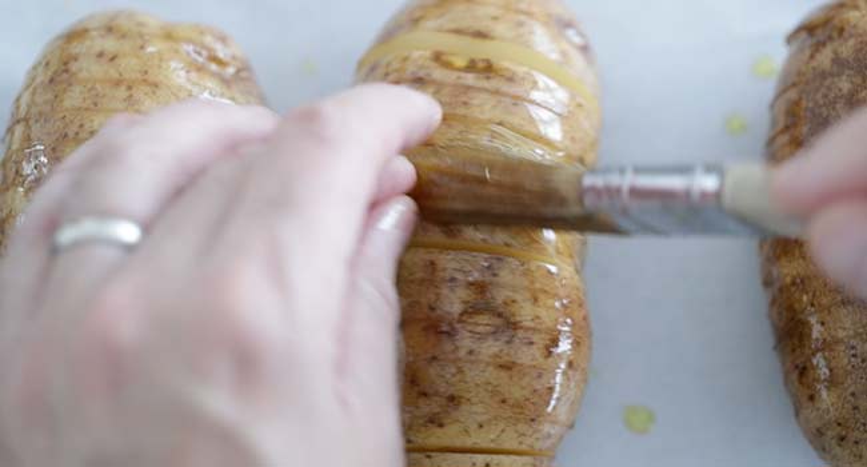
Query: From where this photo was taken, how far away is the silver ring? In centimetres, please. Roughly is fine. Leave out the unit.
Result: 35
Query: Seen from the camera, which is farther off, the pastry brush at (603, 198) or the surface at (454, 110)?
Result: surface at (454, 110)
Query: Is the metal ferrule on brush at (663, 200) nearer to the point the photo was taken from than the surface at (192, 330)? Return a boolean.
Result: false
